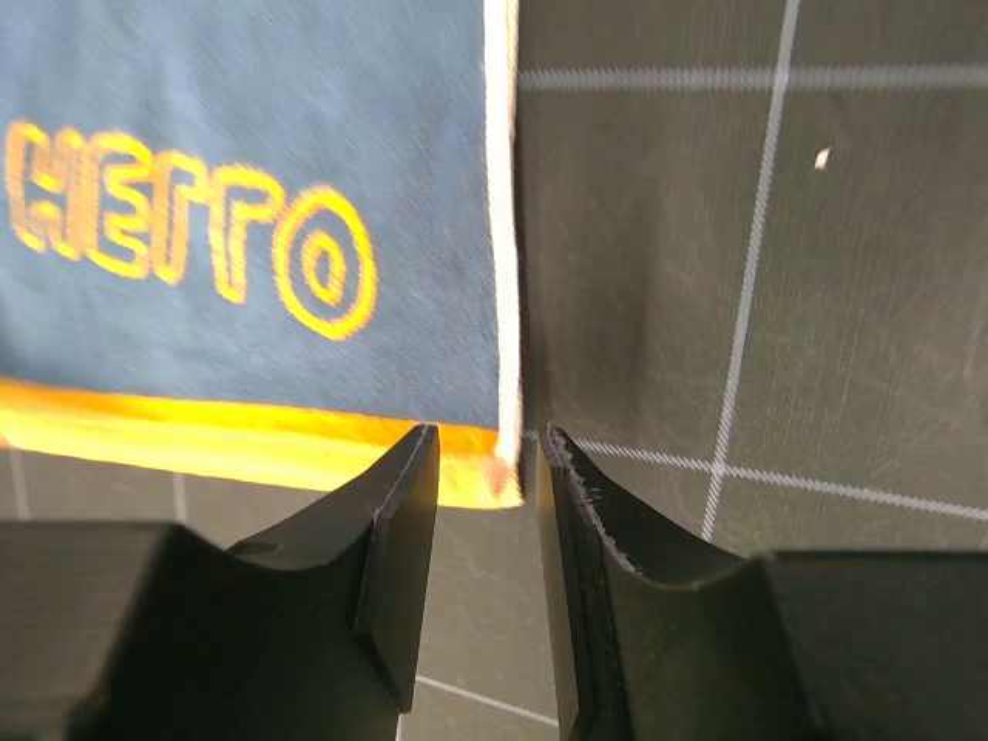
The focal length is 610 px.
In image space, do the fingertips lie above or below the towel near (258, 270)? below
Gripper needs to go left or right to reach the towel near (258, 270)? left
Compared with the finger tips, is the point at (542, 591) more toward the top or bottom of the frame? bottom
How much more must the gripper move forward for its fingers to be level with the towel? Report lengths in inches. 3.1
